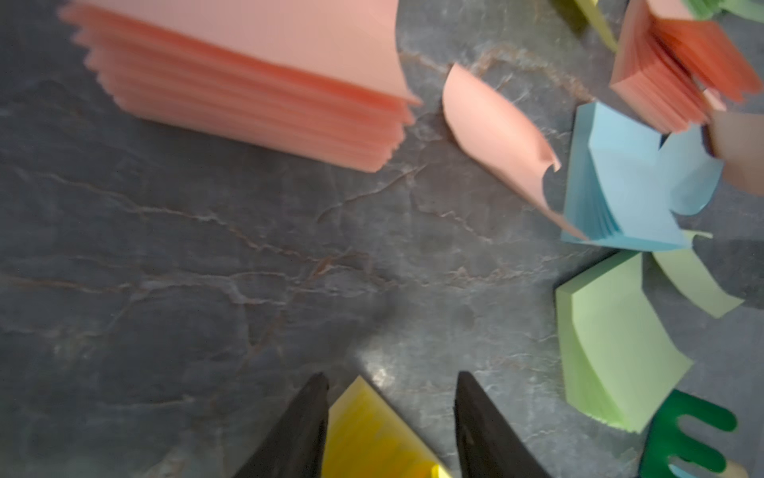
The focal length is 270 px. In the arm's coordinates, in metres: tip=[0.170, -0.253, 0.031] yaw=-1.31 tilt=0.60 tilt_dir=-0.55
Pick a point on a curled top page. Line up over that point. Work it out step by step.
Curled top page: at (499, 138)
Where the gripper would land: (362, 359)
Gap right in the image ≈ 0.073 m
Gap up in the image ≈ 0.093 m
Image right, in the arm's axes = (cos(yaw), sin(yaw)) = (cos(-1.31), sin(-1.31)) = (0.258, -0.966)
Image up, in the arm's axes = (-sin(yaw), cos(yaw)) = (0.966, 0.258)
Move = gap right * image right + gap up * image up = 0.073 * (0.258, -0.966) + 0.093 * (0.966, 0.258) = (0.109, -0.047) m
Target = tip + move = (0.170, -0.253) + (0.109, -0.047) = (0.279, -0.300) m
Length of the move = sqrt(0.109^2 + (-0.047)^2) = 0.119 m
Lined up already (within 0.02 m)? 0.119 >= 0.02, so no
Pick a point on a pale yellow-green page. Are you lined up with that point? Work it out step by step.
Pale yellow-green page: at (688, 274)
Where the gripper would land: (362, 359)
Gap right in the image ≈ 0.276 m
Gap up in the image ≈ 0.012 m
Image right, in the arm's axes = (cos(yaw), sin(yaw)) = (cos(-1.31), sin(-1.31)) = (0.258, -0.966)
Image up, in the arm's axes = (-sin(yaw), cos(yaw)) = (0.966, 0.258)
Move = gap right * image right + gap up * image up = 0.276 * (0.258, -0.966) + 0.012 * (0.966, 0.258) = (0.083, -0.264) m
Target = tip + move = (0.170, -0.253) + (0.083, -0.264) = (0.253, -0.517) m
Length of the move = sqrt(0.083^2 + (-0.264)^2) = 0.277 m
Lined up (within 0.02 m)? 0.277 >= 0.02, so no
